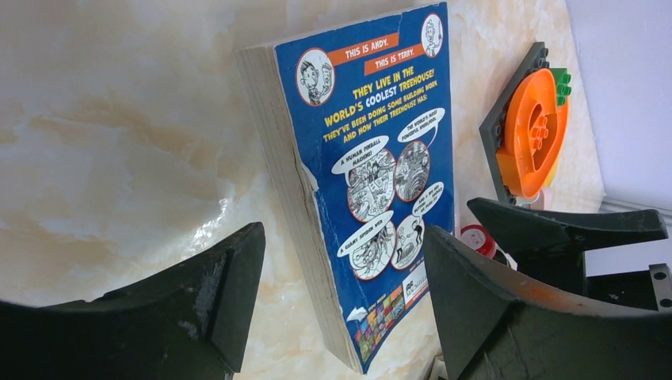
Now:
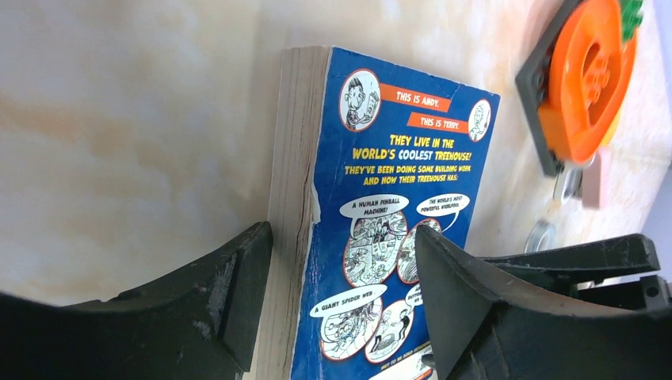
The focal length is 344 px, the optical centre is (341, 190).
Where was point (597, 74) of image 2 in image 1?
[540, 129]
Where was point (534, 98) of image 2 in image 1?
[493, 144]
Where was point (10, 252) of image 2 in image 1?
[124, 233]
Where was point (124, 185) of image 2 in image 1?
[204, 189]
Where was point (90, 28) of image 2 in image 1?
[203, 75]
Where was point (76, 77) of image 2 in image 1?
[188, 108]
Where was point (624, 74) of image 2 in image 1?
[559, 129]
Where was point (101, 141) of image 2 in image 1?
[196, 154]
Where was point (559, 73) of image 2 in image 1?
[512, 126]
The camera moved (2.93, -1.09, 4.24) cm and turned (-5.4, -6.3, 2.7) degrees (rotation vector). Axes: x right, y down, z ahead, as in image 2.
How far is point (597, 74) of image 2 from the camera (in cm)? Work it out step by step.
Match in image 1: (540, 129)
Lens distortion: small
With the camera's turn undone = (540, 129) rotated by (5.4, 6.3, -2.7) degrees = (596, 78)
Shift in y = 78 - 74 = 4 px, too small to triangulate
Depth ≈ 26.3 cm
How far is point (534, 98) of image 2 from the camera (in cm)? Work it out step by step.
Match in image 1: (493, 144)
Lens distortion: small
With the camera's turn undone = (493, 144) rotated by (5.4, 6.3, -2.7) degrees = (541, 98)
Shift in x = 541 - 534 = 7 px, too small to triangulate
Depth ≈ 25.3 cm
